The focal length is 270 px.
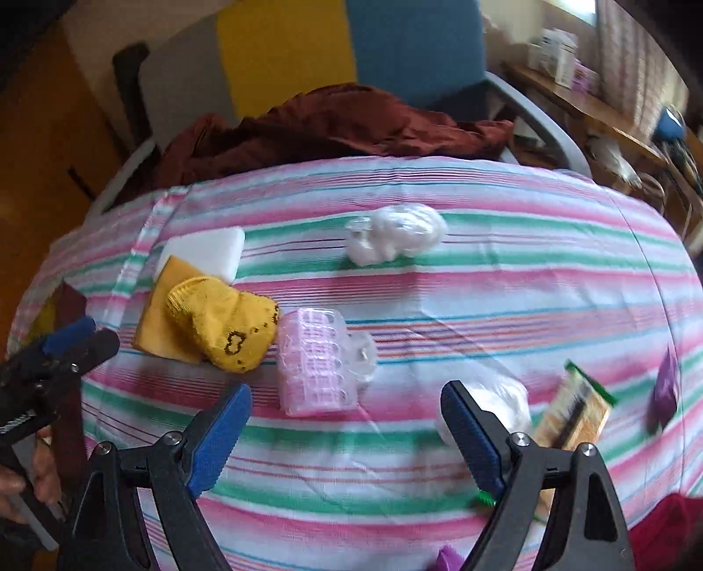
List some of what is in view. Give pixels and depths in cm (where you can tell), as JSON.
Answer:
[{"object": "yellow knitted sock", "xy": [223, 326], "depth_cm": 14.7}, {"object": "crumpled white plastic wad", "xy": [395, 235], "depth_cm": 18.7}, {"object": "pink plastic clip", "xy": [316, 364], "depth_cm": 15.4}, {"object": "clear plastic bag", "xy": [505, 400]}, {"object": "green-edged packet", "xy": [576, 409]}, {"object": "purple packet", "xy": [666, 386]}]

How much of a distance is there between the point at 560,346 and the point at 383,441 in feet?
0.503

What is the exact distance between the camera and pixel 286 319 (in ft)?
0.550

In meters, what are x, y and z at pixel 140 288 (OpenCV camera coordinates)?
(-0.238, -0.022, 0.247)

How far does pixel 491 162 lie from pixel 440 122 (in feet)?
0.629

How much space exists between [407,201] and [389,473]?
231mm

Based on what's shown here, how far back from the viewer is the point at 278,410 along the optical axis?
0.172m

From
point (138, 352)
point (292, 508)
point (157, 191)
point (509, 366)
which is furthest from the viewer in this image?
point (157, 191)

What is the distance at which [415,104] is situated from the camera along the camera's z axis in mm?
584

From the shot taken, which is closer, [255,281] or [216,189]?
[255,281]

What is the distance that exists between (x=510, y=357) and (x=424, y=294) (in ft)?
0.266

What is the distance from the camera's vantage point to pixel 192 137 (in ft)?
1.291

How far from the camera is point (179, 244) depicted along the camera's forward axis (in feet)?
0.773

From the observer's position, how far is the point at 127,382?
19.3 centimetres

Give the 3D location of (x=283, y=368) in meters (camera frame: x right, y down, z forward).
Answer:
(-0.037, 0.036, 0.155)

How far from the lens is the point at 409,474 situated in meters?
0.141

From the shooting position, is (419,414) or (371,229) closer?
(419,414)

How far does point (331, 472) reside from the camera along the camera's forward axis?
0.148 meters
